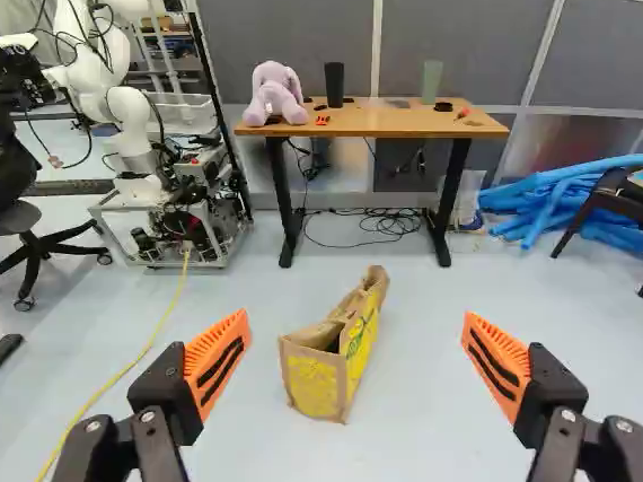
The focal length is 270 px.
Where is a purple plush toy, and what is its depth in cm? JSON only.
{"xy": [274, 93], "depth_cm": 98.2}
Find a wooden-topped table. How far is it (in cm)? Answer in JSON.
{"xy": [379, 122], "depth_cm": 108.5}
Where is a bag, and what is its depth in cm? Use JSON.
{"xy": [332, 364], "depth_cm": 73.6}
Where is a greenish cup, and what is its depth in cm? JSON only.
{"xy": [431, 81], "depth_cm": 130.8}
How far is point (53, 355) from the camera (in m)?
1.065
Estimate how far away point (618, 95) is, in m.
1.499
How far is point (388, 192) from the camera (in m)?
1.850
